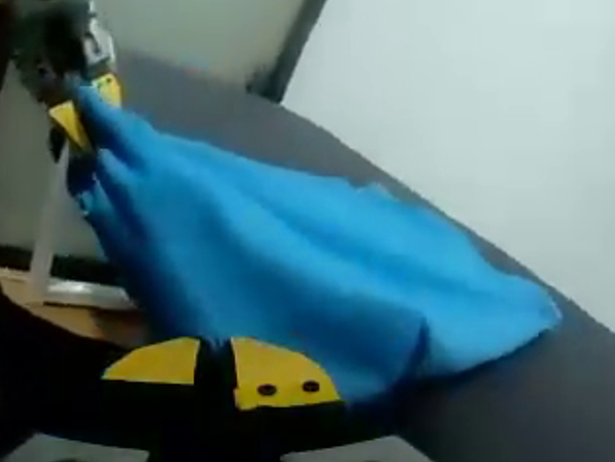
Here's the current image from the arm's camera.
Is the spot at pixel [281, 51] farther from the camera than the spot at pixel [480, 163], or is it the other way around? Reply in plain English.

The farther one is the spot at pixel [281, 51].

Is the spot at pixel [555, 128] farther from the camera than the spot at pixel [273, 89], or is it the other way around? Reply in plain English.

The farther one is the spot at pixel [273, 89].

Is the spot at pixel [365, 92] farther from the camera than the spot at pixel [173, 351], or is it the other way around? Reply in plain English.

The farther one is the spot at pixel [365, 92].

I'm wondering how far the spot at pixel [365, 92] is from the spot at pixel [480, 163]. [cm] Reply in plain English.

roughly 38.2 centimeters

What's the distance from my viewpoint to the spot at pixel [8, 175]? [cm] Reply in plain English.

Estimated at 92.5 centimeters.

What is the Euclidean distance between the spot at pixel [281, 51] and the spot at pixel [173, 351]? [cm] Reply in plain English.

126.6 centimeters

